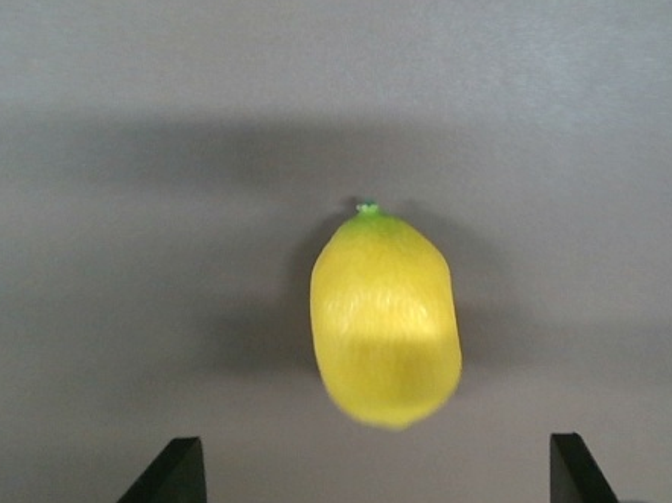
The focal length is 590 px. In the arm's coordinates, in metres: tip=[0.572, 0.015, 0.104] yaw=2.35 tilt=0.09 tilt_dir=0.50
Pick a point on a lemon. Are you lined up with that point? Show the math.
Lemon: at (380, 301)
Where the gripper would land: (389, 368)
Offset right in the picture ≈ -0.003 m
Offset up in the picture ≈ 0.024 m
Picture right, in the arm's axes = (cos(yaw), sin(yaw)) = (cos(2.35), sin(2.35)) = (-0.703, 0.711)
Picture up, in the arm's axes = (-sin(yaw), cos(yaw)) = (-0.711, -0.703)
Move = offset right · picture right + offset up · picture up = -0.003 · (-0.703, 0.711) + 0.024 · (-0.711, -0.703) = (-0.015, -0.019) m
Goal = tip + move = (0.572, 0.015) + (-0.015, -0.019) = (0.557, -0.004) m
Length of the move = √((-0.015)² + (-0.019)²) = 0.024 m
Lined up (within 0.02 m)? 0.024 ≥ 0.02, so no
